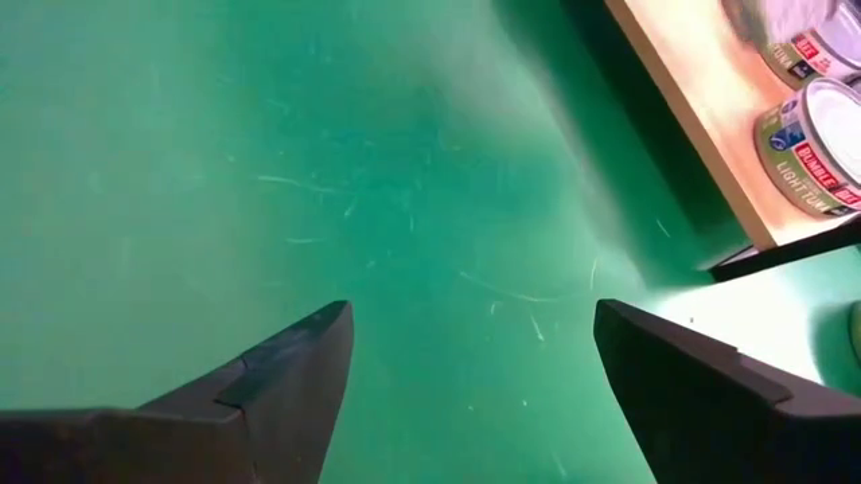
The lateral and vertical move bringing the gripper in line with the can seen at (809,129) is 0.205 metres to the right and 0.029 metres up.
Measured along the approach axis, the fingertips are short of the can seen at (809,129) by 0.162 metres.
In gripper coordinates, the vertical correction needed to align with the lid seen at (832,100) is 0.044 metres up.
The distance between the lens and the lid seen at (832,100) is 0.268 metres.
